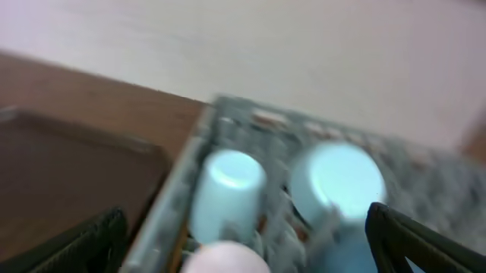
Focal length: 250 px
1. Side of the pinkish-white cup at 224,260 with respect to the end effector: left or right?
Left.
2. From the gripper's perspective, how far above or below its aim is the pinkish-white cup at 224,260 in cm? A rough figure will do.
6cm down.
3. Compute the distance along the gripper's forward axis from the finger tips to the pinkish-white cup at 224,260. In cm, please. A rough figure will do.
~4cm.
